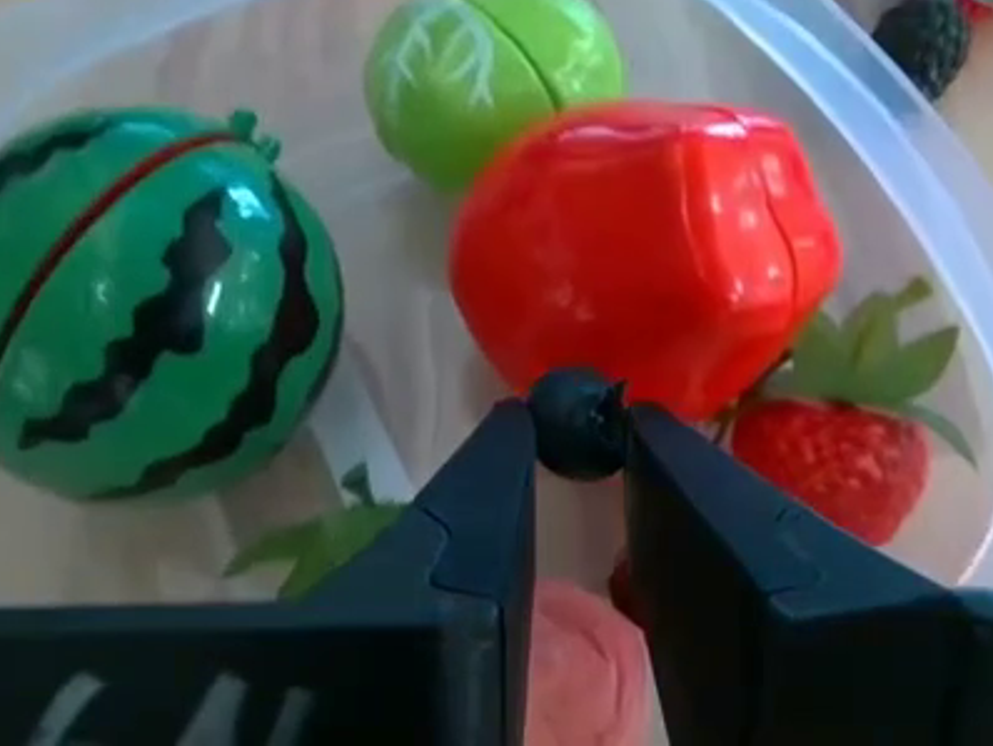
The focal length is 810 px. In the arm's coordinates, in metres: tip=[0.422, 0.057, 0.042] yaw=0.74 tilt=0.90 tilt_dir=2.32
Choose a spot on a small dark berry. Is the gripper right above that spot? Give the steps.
Small dark berry: pixel (575, 420)
Going straight down, the gripper lands at: (590, 439)
Error right in the picture ~ -0.002 m
Error up in the picture ~ 0.001 m
Picture right, in the arm's axes = (cos(yaw), sin(yaw)) = (cos(0.74), sin(0.74)) = (0.738, 0.674)
Picture up, in the arm's axes = (-sin(yaw), cos(yaw)) = (-0.674, 0.738)
Move = error right * picture right + error up * picture up = -0.002 * (0.738, 0.674) + 0.001 * (-0.674, 0.738) = (-0.002, -0.001) m
New position = tip + move = (0.422, 0.057) + (-0.002, -0.001) = (0.420, 0.056) m
Length of the move = sqrt((-0.002)**2 + (-0.001)**2) = 0.002 m
Lined up (within 0.02 m)? 0.002 < 0.02, so yes
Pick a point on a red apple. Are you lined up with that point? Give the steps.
Red apple: pixel (644, 258)
Going straight down, the gripper lands at: (590, 439)
Error right in the picture ~ 0.008 m
Error up in the picture ~ 0.022 m
Picture right, in the arm's axes = (cos(yaw), sin(yaw)) = (cos(0.74), sin(0.74)) = (0.738, 0.674)
Picture up, in the arm's axes = (-sin(yaw), cos(yaw)) = (-0.674, 0.738)
Move = error right * picture right + error up * picture up = 0.008 * (0.738, 0.674) + 0.022 * (-0.674, 0.738) = (-0.009, 0.022) m
New position = tip + move = (0.422, 0.057) + (-0.009, 0.022) = (0.413, 0.079) m
Length of the move = sqrt((-0.009)**2 + 0.022**2) = 0.024 m
Lined up (within 0.02 m)? 0.024 >= 0.02, so no
